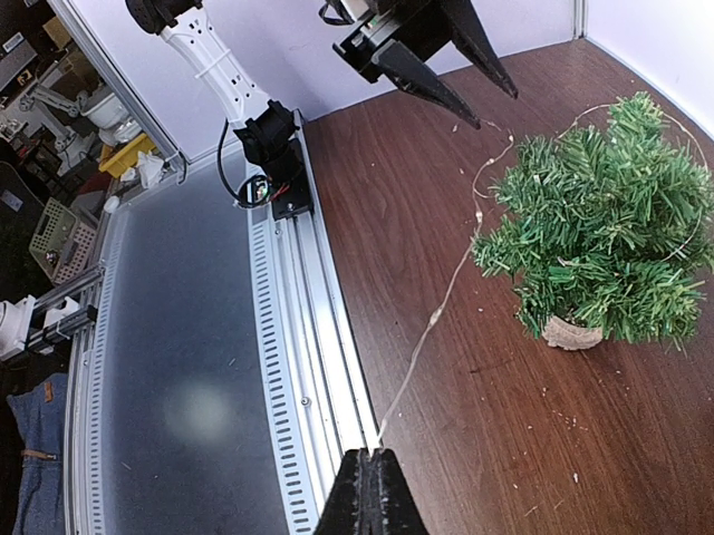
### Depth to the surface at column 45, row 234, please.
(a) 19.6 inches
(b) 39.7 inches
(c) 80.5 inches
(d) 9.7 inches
b

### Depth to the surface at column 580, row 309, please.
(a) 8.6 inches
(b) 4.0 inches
a

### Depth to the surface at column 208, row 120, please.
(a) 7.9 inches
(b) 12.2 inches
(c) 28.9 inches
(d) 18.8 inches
c

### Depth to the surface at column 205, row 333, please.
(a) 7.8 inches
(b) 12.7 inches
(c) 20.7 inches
c

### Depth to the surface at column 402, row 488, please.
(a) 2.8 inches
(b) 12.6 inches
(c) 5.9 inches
a

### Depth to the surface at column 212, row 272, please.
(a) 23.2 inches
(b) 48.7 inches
a

